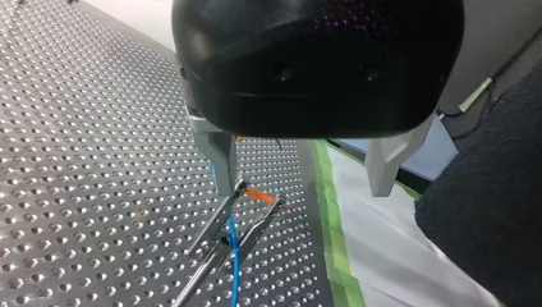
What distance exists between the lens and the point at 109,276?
0.312 metres

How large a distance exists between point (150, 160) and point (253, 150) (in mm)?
209

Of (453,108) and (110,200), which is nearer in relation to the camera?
(110,200)

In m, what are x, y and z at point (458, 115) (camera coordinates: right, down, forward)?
(0.596, -0.162, 1.271)

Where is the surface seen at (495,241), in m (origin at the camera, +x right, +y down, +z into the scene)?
(0.422, 0.145, 0.749)

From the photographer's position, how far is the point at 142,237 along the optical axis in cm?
36.4

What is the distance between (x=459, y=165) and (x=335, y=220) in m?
0.395

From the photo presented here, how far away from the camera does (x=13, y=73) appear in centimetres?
44.9

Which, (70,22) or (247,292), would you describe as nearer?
(247,292)

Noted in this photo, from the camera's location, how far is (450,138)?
1.246 m

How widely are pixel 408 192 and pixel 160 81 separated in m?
0.625

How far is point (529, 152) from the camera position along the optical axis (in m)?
0.737

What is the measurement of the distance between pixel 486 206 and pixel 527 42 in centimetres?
64.7

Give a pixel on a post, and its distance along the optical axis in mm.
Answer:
(214,236), 225 mm

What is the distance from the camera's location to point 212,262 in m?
0.235

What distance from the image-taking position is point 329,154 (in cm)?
82.8

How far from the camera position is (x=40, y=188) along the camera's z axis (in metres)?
0.344

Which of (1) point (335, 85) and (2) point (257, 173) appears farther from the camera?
(2) point (257, 173)
